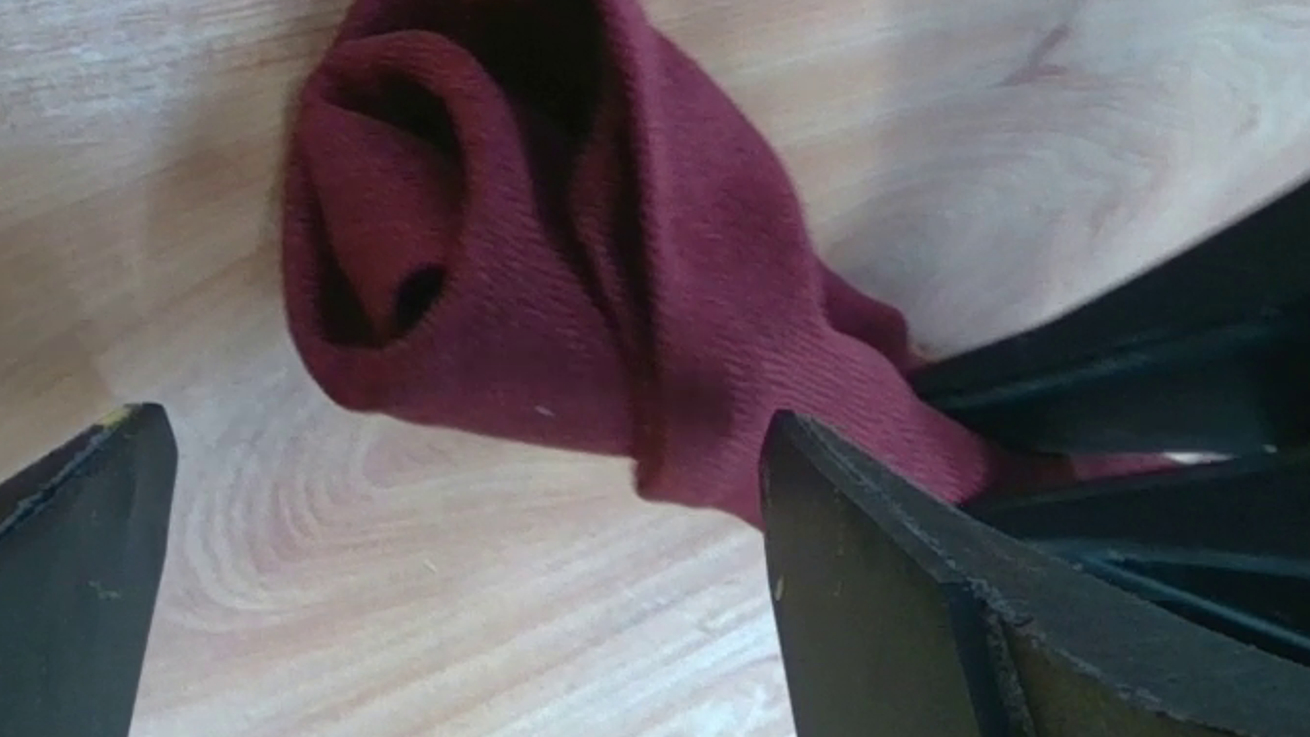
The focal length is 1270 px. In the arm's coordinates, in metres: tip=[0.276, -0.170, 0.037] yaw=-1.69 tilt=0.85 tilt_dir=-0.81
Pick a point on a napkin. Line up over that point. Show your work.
Napkin: pixel (496, 215)
Going straight down, the gripper lands at: (456, 441)
Offset right in the picture ~ 0.004 m
Offset up in the picture ~ 0.028 m
Picture right, in the arm's axes = (cos(yaw), sin(yaw)) = (cos(-1.69), sin(-1.69)) = (-0.119, -0.993)
Picture up, in the arm's axes = (-sin(yaw), cos(yaw)) = (0.993, -0.119)
Move = offset right * picture right + offset up * picture up = 0.004 * (-0.119, -0.993) + 0.028 * (0.993, -0.119) = (0.027, -0.007) m
Goal = tip + move = (0.276, -0.170) + (0.027, -0.007) = (0.303, -0.177) m
Distance to move = sqrt(0.027**2 + (-0.007)**2) = 0.028 m
Lined up to begin with (within 0.02 m)? 0.028 >= 0.02, so no
